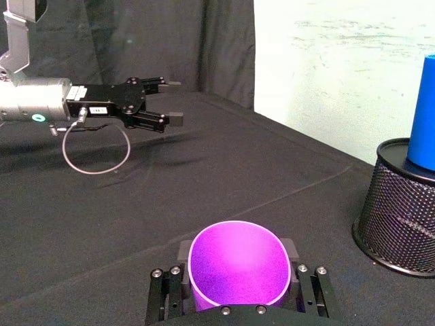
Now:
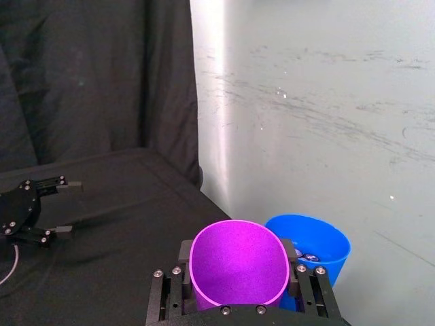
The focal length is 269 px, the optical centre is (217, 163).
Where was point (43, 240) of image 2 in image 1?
[161, 120]
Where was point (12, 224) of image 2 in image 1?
[131, 107]
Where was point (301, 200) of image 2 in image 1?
[367, 138]
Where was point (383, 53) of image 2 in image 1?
out of view
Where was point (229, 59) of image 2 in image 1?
out of view
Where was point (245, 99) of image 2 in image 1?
[304, 40]
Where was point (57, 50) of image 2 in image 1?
out of view
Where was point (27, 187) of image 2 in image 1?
[134, 82]
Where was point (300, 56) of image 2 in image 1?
out of view
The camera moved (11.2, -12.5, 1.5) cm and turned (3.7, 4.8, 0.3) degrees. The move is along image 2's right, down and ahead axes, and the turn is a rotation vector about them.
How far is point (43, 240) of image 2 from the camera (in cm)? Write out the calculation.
In image 1: (161, 120)
Lens distortion: small
Without the rotation = (161, 120) rotated by (-3.7, -4.8, -0.3) degrees = (137, 137)
Shift in y = 137 - 240 = -103 px
Pixels from centre = 137 - 163 = -26 px
Depth = (focal length × move down - pixels from centre × move ahead) / shift = (269 × (-12.5) - (-26) × 1.5) / (-103) = (-3362.5 - (-39)) / (-103) = -3323.5 / (-103) = 32.3 cm
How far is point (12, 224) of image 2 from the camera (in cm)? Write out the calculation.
In image 1: (131, 107)
Lens distortion: small
Without the rotation = (131, 107) rotated by (-3.7, -4.8, -0.3) degrees = (106, 124)
Shift in y = 124 - 224 = -100 px
Pixels from centre = 124 - 163 = -39 px
Depth = (focal length × move down - pixels from centre × move ahead) / shift = (269 × (-12.5) - (-39) × 1.5) / (-100) = (-3362.5 - (-58.5)) / (-100) = -3304 / (-100) = 33.0 cm
